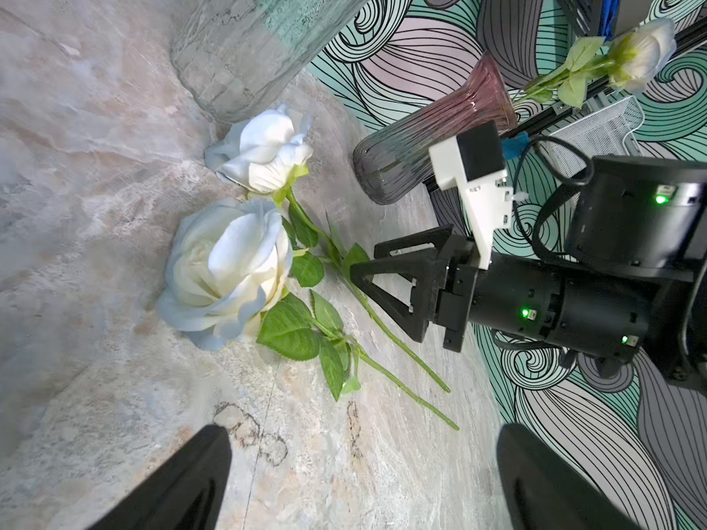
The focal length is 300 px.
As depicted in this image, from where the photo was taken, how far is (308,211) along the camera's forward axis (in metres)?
0.320

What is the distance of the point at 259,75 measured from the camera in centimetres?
23.5

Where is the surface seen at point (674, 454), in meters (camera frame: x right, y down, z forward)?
(0.605, 0.334, 0.532)

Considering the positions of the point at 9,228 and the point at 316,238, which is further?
the point at 316,238

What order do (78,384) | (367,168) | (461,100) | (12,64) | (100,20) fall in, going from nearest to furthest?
(78,384)
(12,64)
(100,20)
(461,100)
(367,168)

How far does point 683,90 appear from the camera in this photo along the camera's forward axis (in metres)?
0.583

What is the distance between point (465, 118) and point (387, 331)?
282mm

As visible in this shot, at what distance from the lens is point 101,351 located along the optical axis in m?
0.143

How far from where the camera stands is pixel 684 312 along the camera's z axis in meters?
0.175

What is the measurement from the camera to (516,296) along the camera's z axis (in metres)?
0.215

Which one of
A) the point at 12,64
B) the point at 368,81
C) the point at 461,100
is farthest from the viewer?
the point at 368,81

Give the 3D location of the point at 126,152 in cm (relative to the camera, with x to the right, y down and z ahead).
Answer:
(-13.7, -6.4, 18.6)

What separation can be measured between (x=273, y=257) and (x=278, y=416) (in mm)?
111

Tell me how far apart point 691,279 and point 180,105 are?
0.360 metres

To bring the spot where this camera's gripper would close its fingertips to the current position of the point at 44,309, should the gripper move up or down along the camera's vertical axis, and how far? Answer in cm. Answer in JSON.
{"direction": "up", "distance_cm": 3.4}

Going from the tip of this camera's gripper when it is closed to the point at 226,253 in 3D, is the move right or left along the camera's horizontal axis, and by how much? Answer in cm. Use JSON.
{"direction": "left", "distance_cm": 6.9}

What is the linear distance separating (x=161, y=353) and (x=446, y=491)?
35.0 cm

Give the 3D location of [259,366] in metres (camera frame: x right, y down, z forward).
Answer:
(-0.065, 0.066, 0.206)

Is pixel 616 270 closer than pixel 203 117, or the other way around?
pixel 616 270

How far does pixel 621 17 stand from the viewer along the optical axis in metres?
0.353

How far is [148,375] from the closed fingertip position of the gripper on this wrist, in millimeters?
123

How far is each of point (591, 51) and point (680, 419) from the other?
0.633 m

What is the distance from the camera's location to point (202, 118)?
0.804 ft

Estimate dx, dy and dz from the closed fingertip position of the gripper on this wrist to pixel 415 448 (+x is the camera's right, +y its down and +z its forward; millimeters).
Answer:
(65, 138, 230)

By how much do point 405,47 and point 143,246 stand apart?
0.515 m

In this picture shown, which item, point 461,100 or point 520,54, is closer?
point 461,100

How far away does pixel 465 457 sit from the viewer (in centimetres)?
41.9
